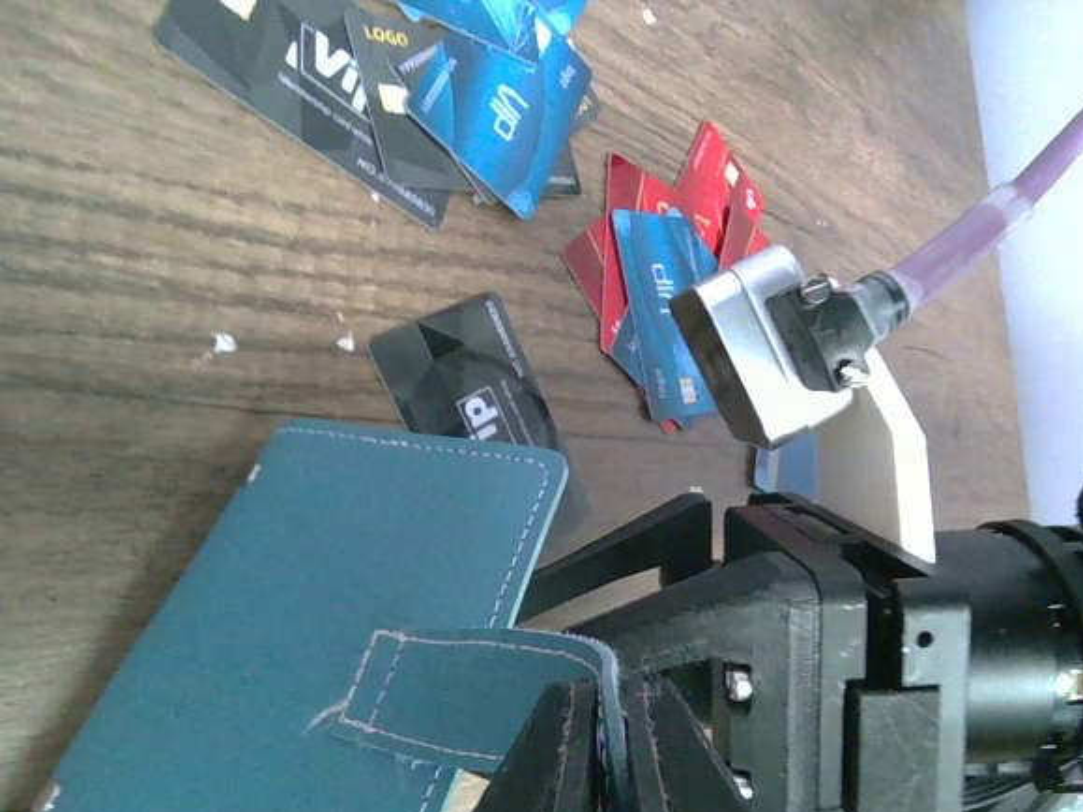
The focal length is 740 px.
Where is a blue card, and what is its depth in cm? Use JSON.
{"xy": [500, 113], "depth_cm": 25.3}
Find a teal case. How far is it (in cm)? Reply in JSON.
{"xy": [214, 777], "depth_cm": 13.1}
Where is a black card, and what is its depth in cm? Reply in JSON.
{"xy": [455, 373], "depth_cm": 23.0}
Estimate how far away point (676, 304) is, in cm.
16.4
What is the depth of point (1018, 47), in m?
0.71
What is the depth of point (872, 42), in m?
0.52
